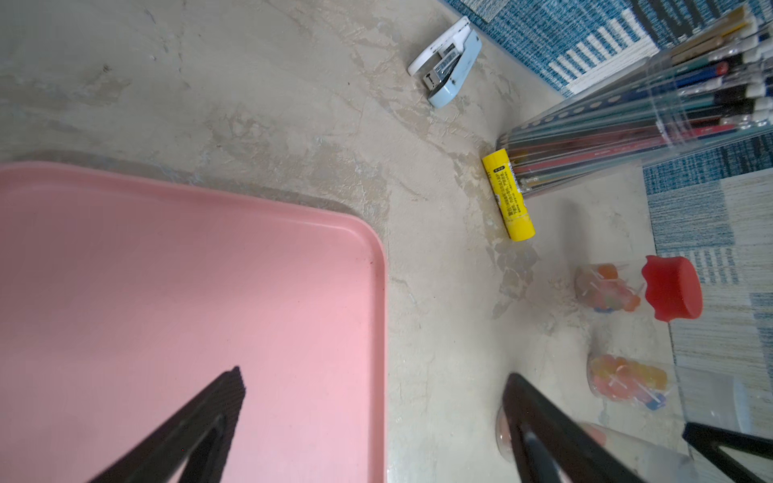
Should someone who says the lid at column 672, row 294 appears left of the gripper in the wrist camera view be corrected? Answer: yes
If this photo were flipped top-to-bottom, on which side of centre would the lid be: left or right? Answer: right
